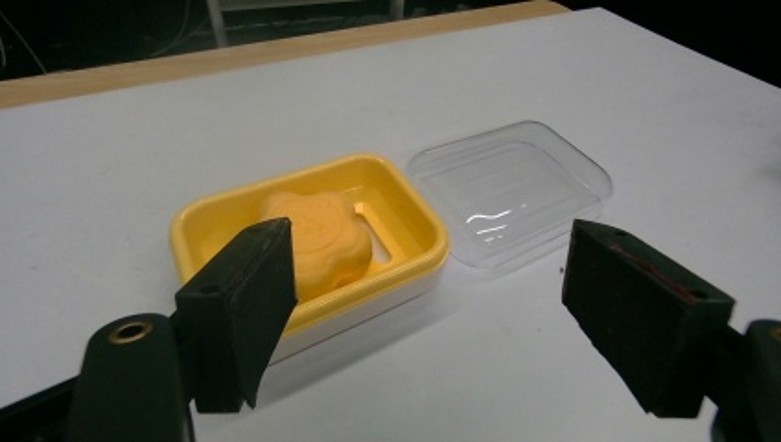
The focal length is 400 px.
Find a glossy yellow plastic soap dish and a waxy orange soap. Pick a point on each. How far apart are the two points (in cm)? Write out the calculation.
Glossy yellow plastic soap dish: pixel (419, 221), depth ≈ 22.3 cm
Waxy orange soap: pixel (317, 242), depth ≈ 18.7 cm
Gap in the image plane ≈ 5.1 cm
Depth gap = 22.3 - 18.7 = 3.6 cm
Distance = √(gap in the image plane² + depth gap²) = √(5.1² + 3.6²) = 6.2 cm
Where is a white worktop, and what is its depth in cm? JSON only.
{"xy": [279, 120], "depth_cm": 32.6}
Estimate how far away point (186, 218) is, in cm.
20.4
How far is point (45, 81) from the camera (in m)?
0.366
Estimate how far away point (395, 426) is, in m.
0.178
